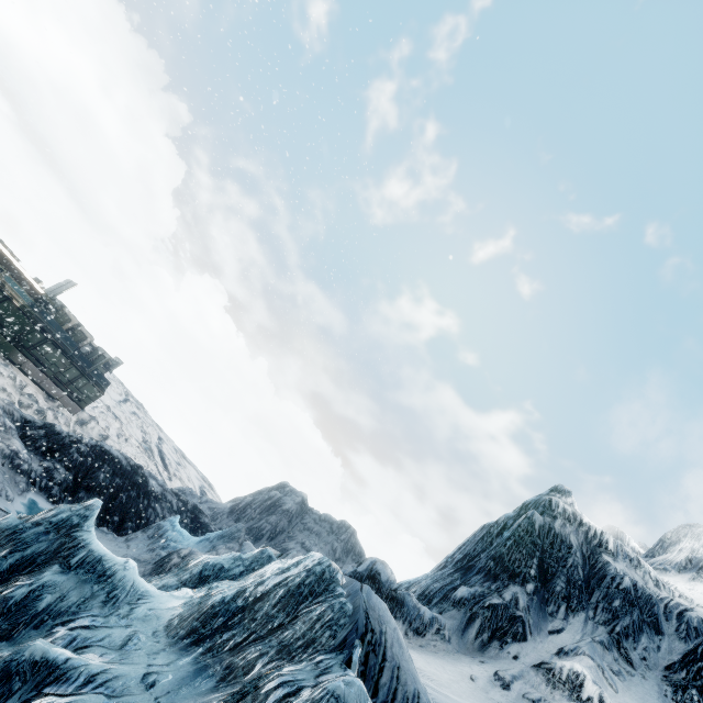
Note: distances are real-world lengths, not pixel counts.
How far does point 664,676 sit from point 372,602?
1673 centimetres

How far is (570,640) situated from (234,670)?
17.1 m

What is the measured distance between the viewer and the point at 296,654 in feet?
13.7

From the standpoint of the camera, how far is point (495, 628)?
1481cm

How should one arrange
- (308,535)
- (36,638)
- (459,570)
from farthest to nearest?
1. (308,535)
2. (459,570)
3. (36,638)

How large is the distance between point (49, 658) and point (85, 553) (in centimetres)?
142

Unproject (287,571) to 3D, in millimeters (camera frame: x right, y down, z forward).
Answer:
(-971, 3329, 5312)

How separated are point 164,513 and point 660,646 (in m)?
26.8

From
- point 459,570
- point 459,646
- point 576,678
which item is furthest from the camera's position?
point 459,570

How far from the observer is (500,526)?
21.0 metres

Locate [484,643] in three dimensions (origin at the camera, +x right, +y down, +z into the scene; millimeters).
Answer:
(5458, 11927, 14375)

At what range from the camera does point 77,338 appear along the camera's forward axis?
2859cm

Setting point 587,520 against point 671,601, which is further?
point 587,520

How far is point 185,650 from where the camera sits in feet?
13.8

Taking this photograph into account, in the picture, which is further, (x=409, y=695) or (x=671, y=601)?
(x=671, y=601)

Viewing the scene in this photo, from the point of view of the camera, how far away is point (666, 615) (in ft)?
55.3

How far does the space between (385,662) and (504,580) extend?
1633cm

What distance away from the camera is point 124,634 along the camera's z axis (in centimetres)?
422

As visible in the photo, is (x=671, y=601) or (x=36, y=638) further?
(x=671, y=601)

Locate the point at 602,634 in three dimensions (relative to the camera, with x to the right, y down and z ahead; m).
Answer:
(10.74, 12.11, 15.05)

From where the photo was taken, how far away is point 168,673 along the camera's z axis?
153 inches

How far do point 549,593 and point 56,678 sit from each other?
786 inches

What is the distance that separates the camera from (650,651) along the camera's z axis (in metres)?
14.4
